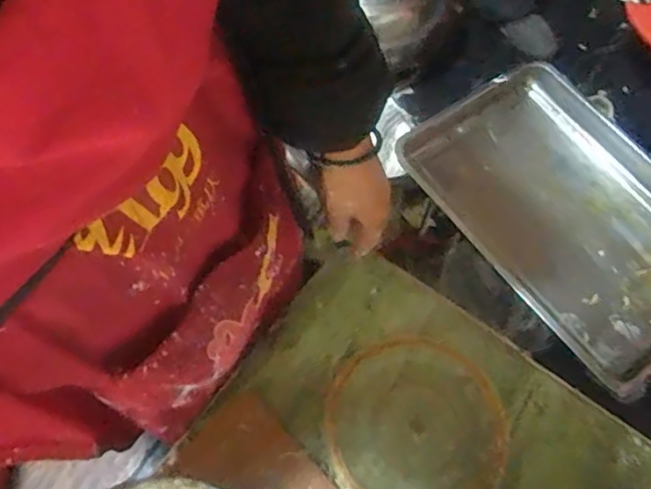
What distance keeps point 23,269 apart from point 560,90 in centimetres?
98.4

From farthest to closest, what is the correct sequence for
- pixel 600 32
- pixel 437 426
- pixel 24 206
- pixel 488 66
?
1. pixel 488 66
2. pixel 600 32
3. pixel 437 426
4. pixel 24 206

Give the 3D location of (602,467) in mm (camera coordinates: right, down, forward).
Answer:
(277, 221, 612)

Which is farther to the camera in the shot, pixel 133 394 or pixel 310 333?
pixel 310 333

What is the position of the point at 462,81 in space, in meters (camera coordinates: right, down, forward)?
(0.385, -0.457, 1.664)

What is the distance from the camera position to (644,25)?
1.151m

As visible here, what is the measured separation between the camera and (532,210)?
3.219 ft

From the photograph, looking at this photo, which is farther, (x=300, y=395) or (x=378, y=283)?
(x=378, y=283)

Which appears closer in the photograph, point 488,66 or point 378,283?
point 378,283

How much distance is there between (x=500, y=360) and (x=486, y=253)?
28.8 cm

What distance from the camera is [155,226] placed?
335mm

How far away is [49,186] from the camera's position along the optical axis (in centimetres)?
19.9

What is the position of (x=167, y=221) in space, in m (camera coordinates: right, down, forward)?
(-0.086, -0.013, 0.343)

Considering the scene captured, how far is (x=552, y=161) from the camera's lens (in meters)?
1.022

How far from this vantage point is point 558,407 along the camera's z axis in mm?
642

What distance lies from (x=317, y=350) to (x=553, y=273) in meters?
0.464

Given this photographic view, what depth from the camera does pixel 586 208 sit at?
0.987m

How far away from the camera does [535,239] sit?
3.133ft

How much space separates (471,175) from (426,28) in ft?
1.728

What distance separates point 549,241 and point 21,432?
79.3 centimetres

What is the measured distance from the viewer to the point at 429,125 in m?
1.052

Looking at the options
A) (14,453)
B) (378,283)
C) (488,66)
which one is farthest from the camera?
(488,66)

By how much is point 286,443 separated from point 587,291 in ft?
1.846
